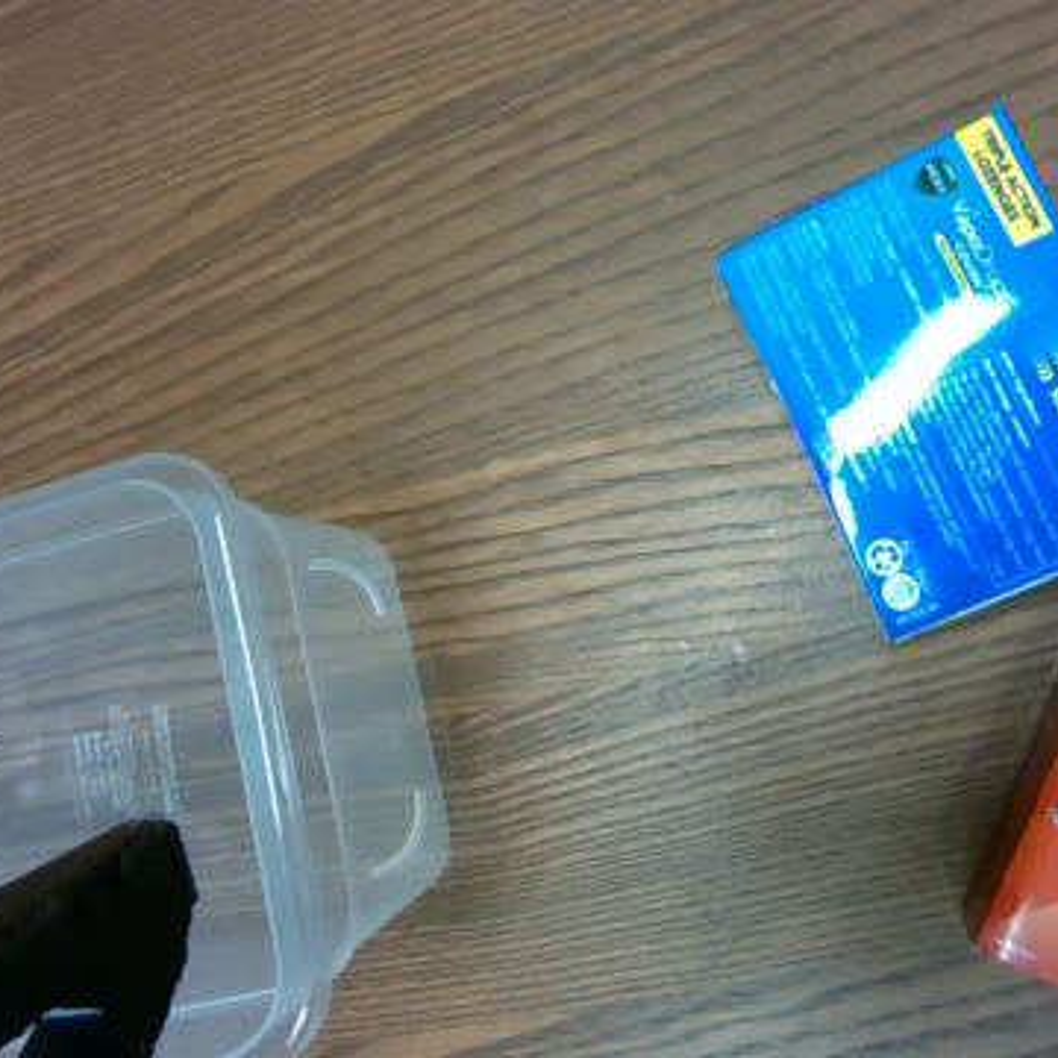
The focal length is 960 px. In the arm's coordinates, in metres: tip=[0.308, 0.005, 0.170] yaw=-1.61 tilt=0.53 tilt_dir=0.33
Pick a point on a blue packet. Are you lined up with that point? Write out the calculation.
Blue packet: pixel (1000, 459)
Where the gripper would land: (764, 688)
Offset right in the image ≈ 0.060 m
Offset up in the image ≈ 0.060 m
Image right, in the arm's axes = (cos(yaw), sin(yaw)) = (cos(-1.61), sin(-1.61)) = (-0.039, -0.999)
Image up, in the arm's axes = (-sin(yaw), cos(yaw)) = (0.999, -0.039)
Move = offset right × image right + offset up × image up = 0.060 × (-0.039, -0.999) + 0.060 × (0.999, -0.039) = (0.058, -0.062) m
Target = tip + move = (0.308, 0.005) + (0.058, -0.062) = (0.366, -0.057) m
Distance to move = √(0.058² + (-0.062)²) = 0.085 m
Lined up (within 0.02 m)? 0.085 ≥ 0.02, so no
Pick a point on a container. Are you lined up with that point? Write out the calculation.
Container: pixel (98, 656)
Where the gripper would land: (764, 688)
Offset right in the image ≈ -0.224 m
Offset up in the image ≈ 0.002 m
Image right, in the arm's axes = (cos(yaw), sin(yaw)) = (cos(-1.61), sin(-1.61)) = (-0.039, -0.999)
Image up, in the arm's axes = (-sin(yaw), cos(yaw)) = (0.999, -0.039)
Move = offset right × image right + offset up × image up = -0.224 × (-0.039, -0.999) + 0.002 × (0.999, -0.039) = (0.011, 0.224) m
Target = tip + move = (0.308, 0.005) + (0.011, 0.224) = (0.319, 0.229) m
Distance to move = √(0.011² + 0.224²) = 0.224 m
Lined up (within 0.02 m)? 0.224 ≥ 0.02, so no
